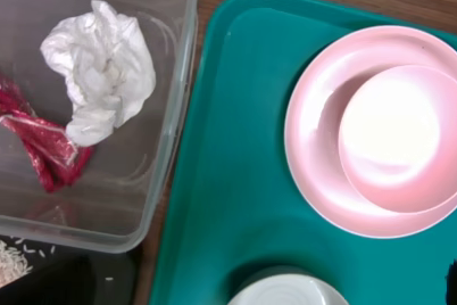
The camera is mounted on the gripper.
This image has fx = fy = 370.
<question>aligned with the pink plate at pixel (379, 48) within 4 cm? Answer yes or no.</question>
<answer>No.</answer>
<question>how far r the fingers from the teal tray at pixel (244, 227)
In cm, please. Leave out the unit.</question>
<answer>24.8</answer>
<question>what's the forward distance to the pink plate at pixel (379, 48) from the fingertips along the gripper's axis
In cm, please. Leave out the unit.</question>
<answer>25.4</answer>
